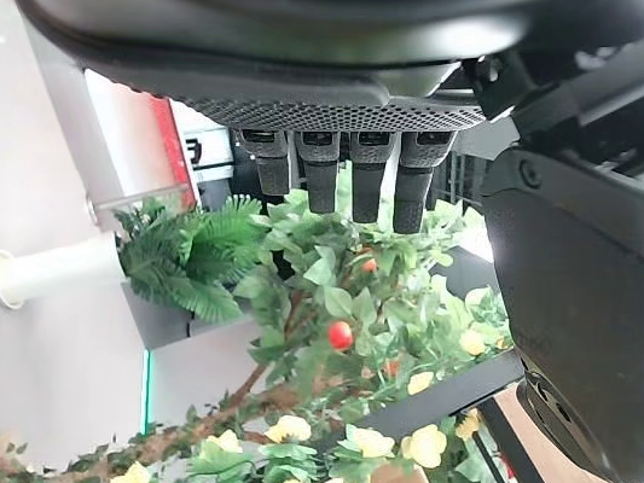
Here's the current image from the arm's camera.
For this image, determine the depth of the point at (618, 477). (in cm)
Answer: 8.3
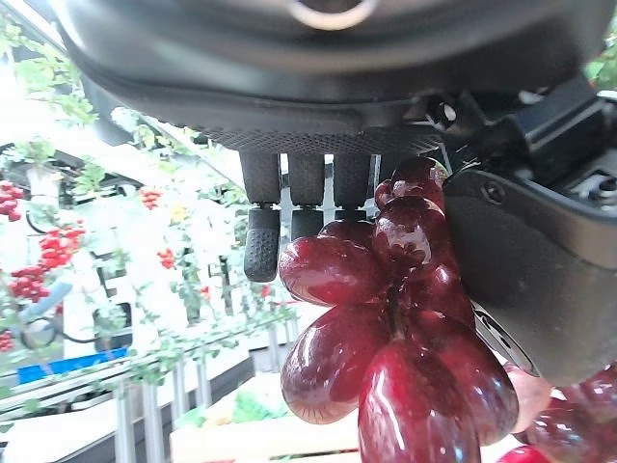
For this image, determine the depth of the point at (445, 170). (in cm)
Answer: 10.3
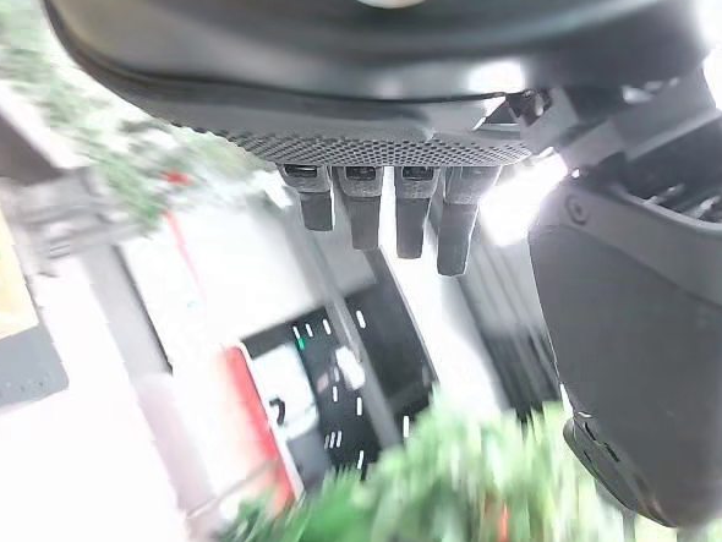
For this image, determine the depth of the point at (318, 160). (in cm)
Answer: 9.7
